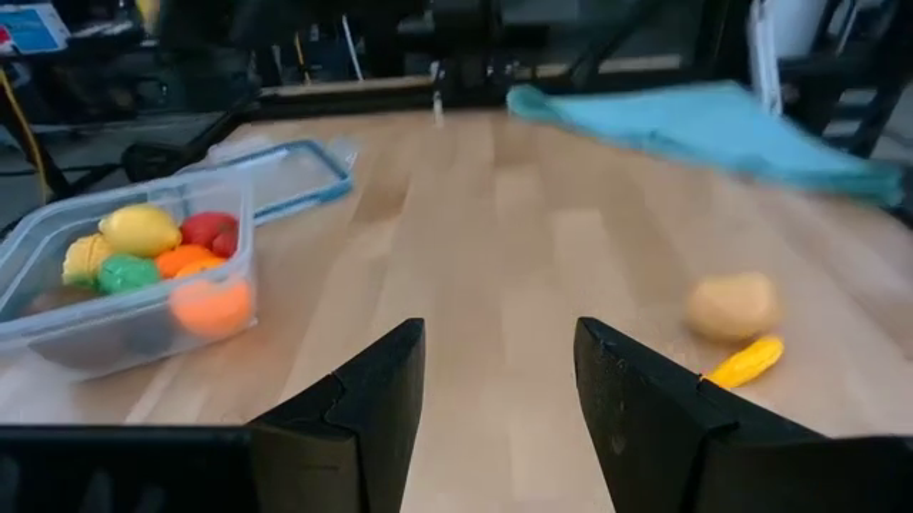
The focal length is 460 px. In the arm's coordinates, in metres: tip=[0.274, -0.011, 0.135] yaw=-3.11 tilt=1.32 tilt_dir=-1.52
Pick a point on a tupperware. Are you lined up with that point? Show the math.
Tupperware: at (136, 271)
Where the gripper would land if it went straight down: below the picture
Offset right in the picture ≈ -0.237 m
Offset up in the picture ≈ 0.170 m
Picture right, in the arm's axes = (cos(yaw), sin(yaw)) = (cos(-3.11), sin(-3.11)) = (-1.000, -0.032)
Picture up, in the arm's axes = (-sin(yaw), cos(yaw)) = (0.032, -1.000)
Move = offset right × picture right + offset up × picture up = -0.237 × (-1.000, -0.032) + 0.170 × (0.032, -1.000) = (0.242, -0.162) m
Goal = tip + move = (0.274, -0.011) + (0.242, -0.162) = (0.516, -0.173) m
Length of the move = √(0.242² + (-0.162)²) = 0.291 m
Lined up (within 0.02 m)? 0.291 ≥ 0.02, so no
